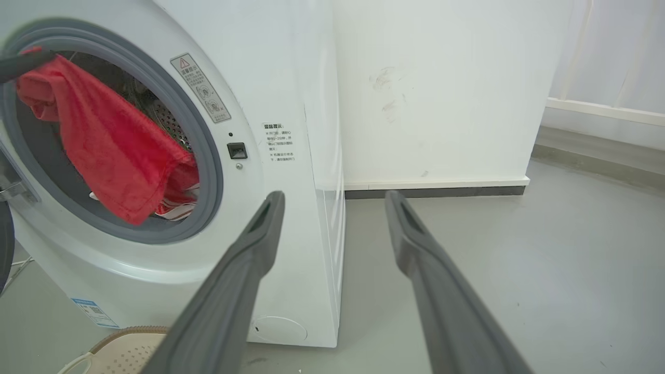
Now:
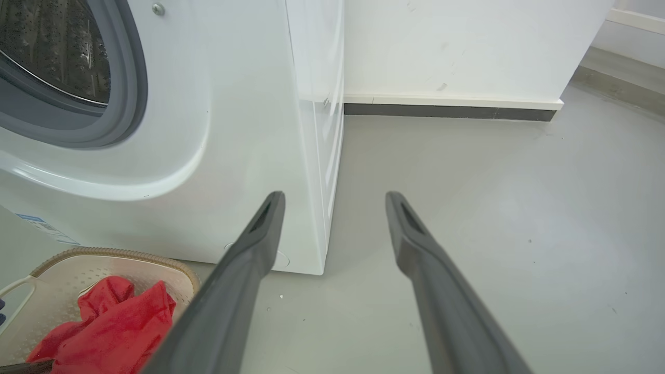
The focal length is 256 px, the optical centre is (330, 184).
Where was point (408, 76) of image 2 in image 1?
[395, 167]
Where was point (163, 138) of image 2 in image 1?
[223, 234]
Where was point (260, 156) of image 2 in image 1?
[292, 244]
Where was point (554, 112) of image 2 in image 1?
[523, 187]
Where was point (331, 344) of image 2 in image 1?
out of view
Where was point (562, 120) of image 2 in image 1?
[533, 193]
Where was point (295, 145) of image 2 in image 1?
[317, 236]
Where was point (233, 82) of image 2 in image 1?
hidden
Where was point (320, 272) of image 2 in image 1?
[334, 344]
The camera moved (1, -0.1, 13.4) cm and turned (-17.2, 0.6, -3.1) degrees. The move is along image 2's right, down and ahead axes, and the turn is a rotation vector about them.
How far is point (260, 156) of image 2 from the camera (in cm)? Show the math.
Match in image 1: (292, 244)
Lens distortion: small
With the camera's turn undone = (292, 244) rotated by (17.2, -0.6, 3.1) degrees = (289, 164)
Shift in x = 289 - 260 = 29 px
Pixels from centre = 289 - 330 = -41 px
Depth = (focal length * move right - pixels from centre * move ahead) / shift = (256 * 1 - (-41) * 13.4) / 29 = (256 - (-549.4)) / 29 = 805.4 / 29 = 27.8 cm
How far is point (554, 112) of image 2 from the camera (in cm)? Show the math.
Match in image 1: (523, 187)
Lens distortion: too large to triangulate
Depth ≈ 79.9 cm
